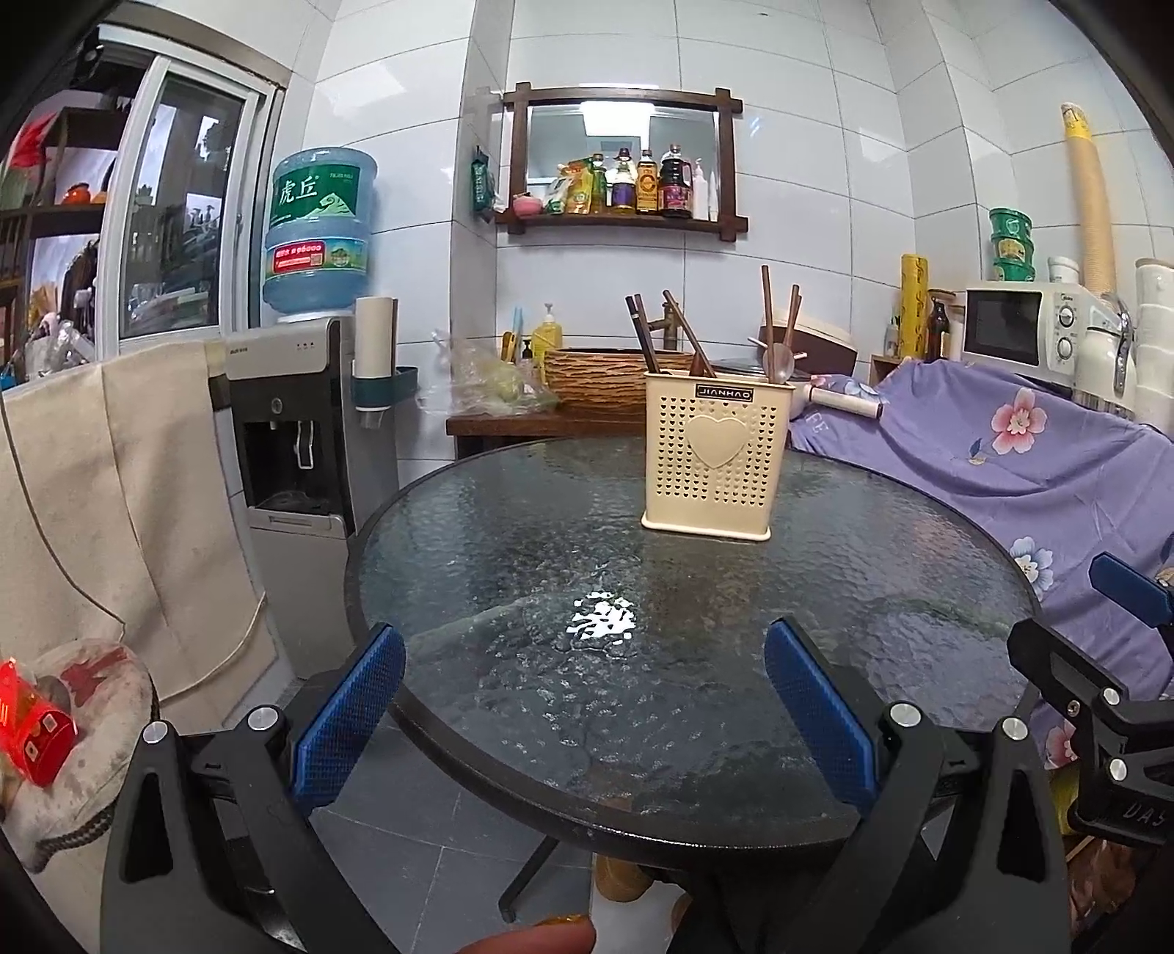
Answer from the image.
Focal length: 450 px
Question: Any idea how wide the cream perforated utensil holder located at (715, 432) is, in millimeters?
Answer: approximately 130 mm

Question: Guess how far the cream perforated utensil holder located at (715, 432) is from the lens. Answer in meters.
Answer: approximately 0.402 m

